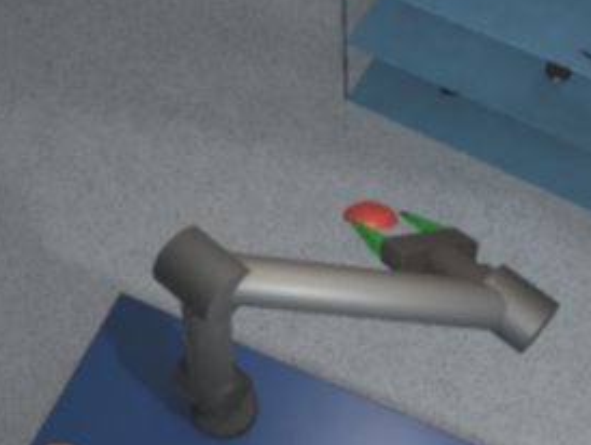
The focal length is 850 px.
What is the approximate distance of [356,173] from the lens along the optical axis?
2.36m

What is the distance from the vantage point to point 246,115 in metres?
2.47

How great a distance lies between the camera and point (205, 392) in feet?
3.67

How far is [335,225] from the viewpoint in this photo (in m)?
2.29

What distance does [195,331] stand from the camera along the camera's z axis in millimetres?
983

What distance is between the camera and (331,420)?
4.149 ft

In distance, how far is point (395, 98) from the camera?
245.9 cm

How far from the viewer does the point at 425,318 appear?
979mm

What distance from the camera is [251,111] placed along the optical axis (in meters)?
2.48
